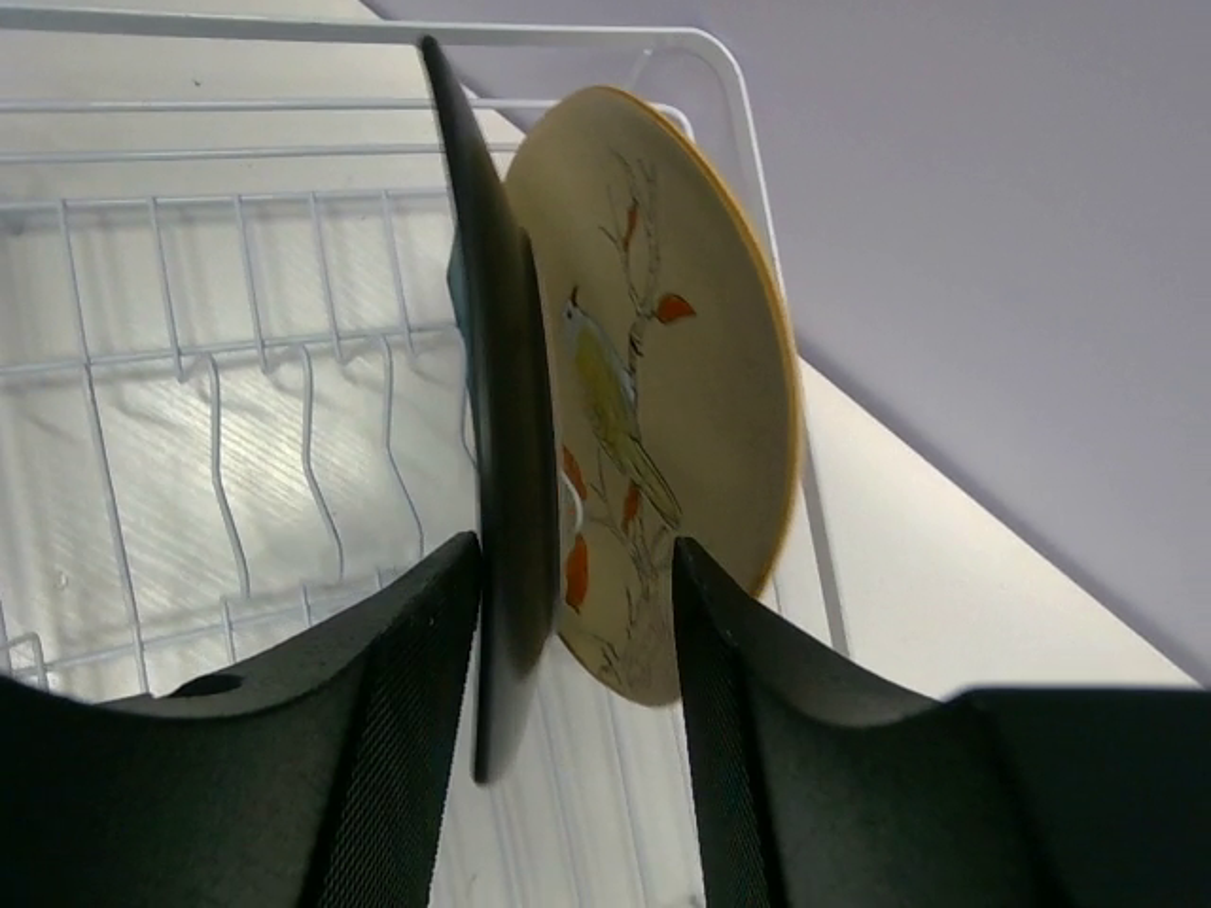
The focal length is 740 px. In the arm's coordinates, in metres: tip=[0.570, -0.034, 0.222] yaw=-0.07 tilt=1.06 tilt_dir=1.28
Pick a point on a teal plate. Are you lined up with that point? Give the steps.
Teal plate: pixel (496, 436)
Spot straight below the gripper: (432, 553)
Error right in the image: about -0.019 m (measured parallel to the ground, though from here the point appears right of the landing spot)
Error up in the image: about 0.019 m
Image right, in the arm's axes = (cos(yaw), sin(yaw)) = (cos(-0.07), sin(-0.07)) = (0.998, -0.070)
Image up, in the arm's axes = (-sin(yaw), cos(yaw)) = (0.070, 0.998)
Move = error right * image right + error up * image up = -0.019 * (0.998, -0.070) + 0.019 * (0.070, 0.998) = (-0.018, 0.020) m
Target = tip + move = (0.570, -0.034) + (-0.018, 0.020) = (0.552, -0.014) m
Length of the move = sqrt((-0.018)^2 + 0.020^2) = 0.027 m
Lined up (within 0.02 m)? 0.027 >= 0.02, so no
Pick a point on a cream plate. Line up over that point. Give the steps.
Cream plate: pixel (663, 358)
Spot straight below the gripper: (432, 553)
Error right in the image: about 0.048 m
Error up in the image: about 0.059 m
Image right, in the arm's axes = (cos(yaw), sin(yaw)) = (cos(-0.07), sin(-0.07)) = (0.998, -0.070)
Image up, in the arm's axes = (-sin(yaw), cos(yaw)) = (0.070, 0.998)
Move = error right * image right + error up * image up = 0.048 * (0.998, -0.070) + 0.059 * (0.070, 0.998) = (0.052, 0.056) m
Target = tip + move = (0.570, -0.034) + (0.052, 0.056) = (0.622, 0.022) m
Length of the move = sqrt(0.052^2 + 0.056^2) = 0.076 m
Lined up already (within 0.02 m)? 0.076 >= 0.02, so no
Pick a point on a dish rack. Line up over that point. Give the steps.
Dish rack: pixel (246, 193)
Spot straight below the gripper: (432, 553)
Error right in the image: about -0.088 m
Error up in the image: about 0.154 m
Image right, in the arm's axes = (cos(yaw), sin(yaw)) = (cos(-0.07), sin(-0.07)) = (0.998, -0.070)
Image up, in the arm's axes = (-sin(yaw), cos(yaw)) = (0.070, 0.998)
Move = error right * image right + error up * image up = -0.088 * (0.998, -0.070) + 0.154 * (0.070, 0.998) = (-0.077, 0.160) m
Target = tip + move = (0.570, -0.034) + (-0.077, 0.160) = (0.493, 0.126) m
Length of the move = sqrt((-0.077)^2 + 0.160^2) = 0.178 m
Lined up already (within 0.02 m)? 0.178 >= 0.02, so no
